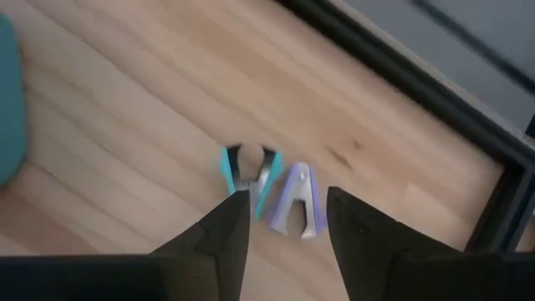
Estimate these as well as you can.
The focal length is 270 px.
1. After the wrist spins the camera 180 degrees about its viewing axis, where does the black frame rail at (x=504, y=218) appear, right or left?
left
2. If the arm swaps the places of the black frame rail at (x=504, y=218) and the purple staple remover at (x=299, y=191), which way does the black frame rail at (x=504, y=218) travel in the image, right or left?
left
